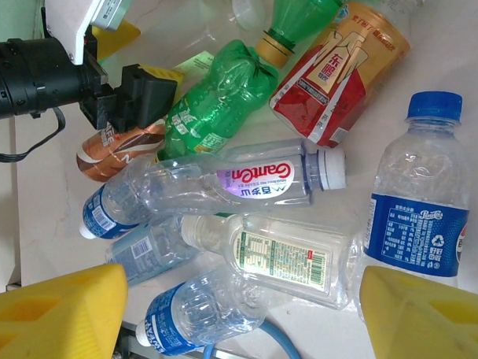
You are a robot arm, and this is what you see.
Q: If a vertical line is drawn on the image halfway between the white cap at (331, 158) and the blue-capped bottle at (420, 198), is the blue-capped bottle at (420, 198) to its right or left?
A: right
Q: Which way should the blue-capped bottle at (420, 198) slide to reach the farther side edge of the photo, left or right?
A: left
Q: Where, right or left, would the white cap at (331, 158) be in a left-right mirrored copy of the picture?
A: left
